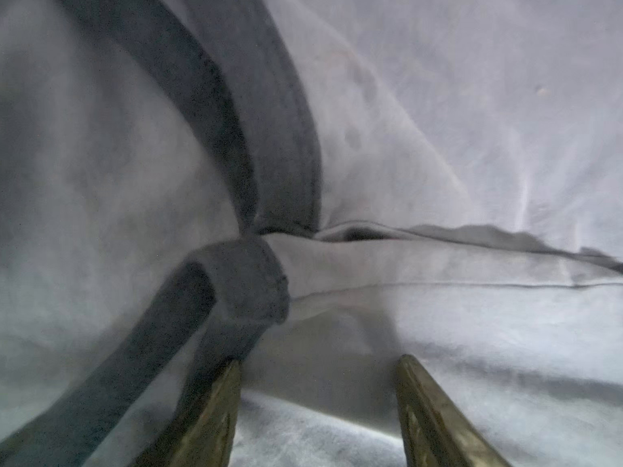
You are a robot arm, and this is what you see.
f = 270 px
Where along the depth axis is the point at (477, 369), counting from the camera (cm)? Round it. Roughly 10 centimeters from the viewpoint.
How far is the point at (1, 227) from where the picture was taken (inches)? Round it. Approximately 3 inches.
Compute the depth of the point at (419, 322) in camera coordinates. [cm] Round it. Somewhere near 10 centimeters.
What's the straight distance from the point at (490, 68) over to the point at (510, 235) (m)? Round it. They're about 0.06 meters apart.
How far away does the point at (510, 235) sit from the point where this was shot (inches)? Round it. That's 4 inches.
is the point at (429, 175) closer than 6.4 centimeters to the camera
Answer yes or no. no
